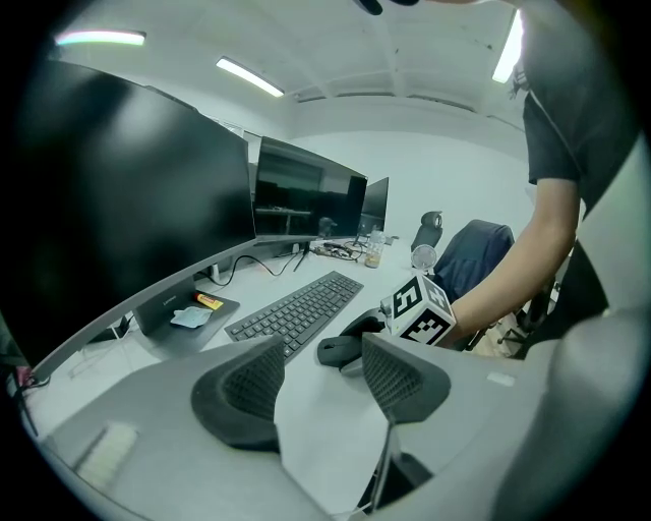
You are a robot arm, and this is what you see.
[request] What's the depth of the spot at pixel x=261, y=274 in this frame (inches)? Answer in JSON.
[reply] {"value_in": 21.1}
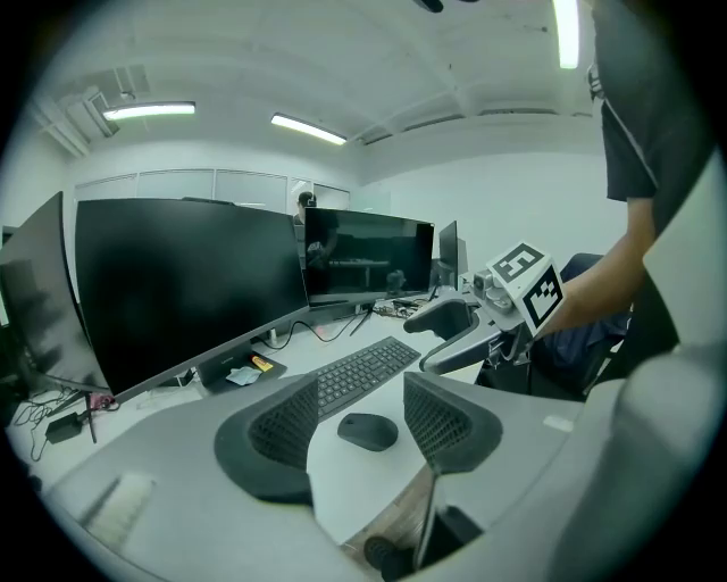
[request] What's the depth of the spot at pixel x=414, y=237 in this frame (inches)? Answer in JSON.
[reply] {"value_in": 29.5}
